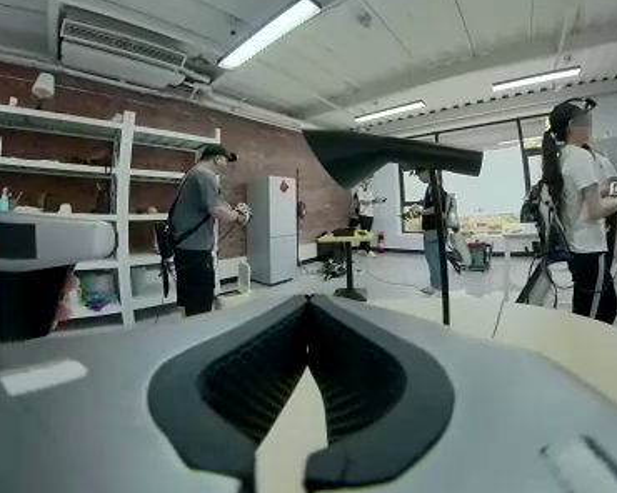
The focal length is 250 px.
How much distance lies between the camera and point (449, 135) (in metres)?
3.596

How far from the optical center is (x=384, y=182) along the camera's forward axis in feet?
14.632

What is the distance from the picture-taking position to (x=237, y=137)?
115.15 inches

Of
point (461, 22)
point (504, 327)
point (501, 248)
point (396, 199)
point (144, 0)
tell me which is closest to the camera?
point (504, 327)

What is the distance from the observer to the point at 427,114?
11.617ft

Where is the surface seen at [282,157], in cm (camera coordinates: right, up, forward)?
(-38.6, 129.0, 350.4)

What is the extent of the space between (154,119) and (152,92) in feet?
0.926

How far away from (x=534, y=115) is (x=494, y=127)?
0.662 metres

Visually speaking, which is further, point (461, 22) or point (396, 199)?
point (396, 199)

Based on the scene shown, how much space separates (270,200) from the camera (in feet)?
9.141

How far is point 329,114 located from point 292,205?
1.546m

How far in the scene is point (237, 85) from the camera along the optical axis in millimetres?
2562

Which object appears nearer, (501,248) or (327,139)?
(327,139)

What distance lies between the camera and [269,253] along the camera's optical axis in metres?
2.857

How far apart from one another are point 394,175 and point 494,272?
238.2 centimetres

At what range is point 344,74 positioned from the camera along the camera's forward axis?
236.6 cm

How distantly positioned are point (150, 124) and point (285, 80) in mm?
1613

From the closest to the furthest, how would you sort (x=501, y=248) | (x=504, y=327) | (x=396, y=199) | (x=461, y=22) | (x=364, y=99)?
(x=504, y=327)
(x=461, y=22)
(x=364, y=99)
(x=501, y=248)
(x=396, y=199)

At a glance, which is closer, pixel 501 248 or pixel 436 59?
pixel 436 59

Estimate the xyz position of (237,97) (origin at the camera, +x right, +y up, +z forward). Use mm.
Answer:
(-974, 1942, 2875)

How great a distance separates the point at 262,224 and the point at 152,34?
7.284 ft

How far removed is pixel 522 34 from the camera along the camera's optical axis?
1.318 meters

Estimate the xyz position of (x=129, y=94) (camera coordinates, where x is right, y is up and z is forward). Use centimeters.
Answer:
(-185.8, 142.4, 190.6)
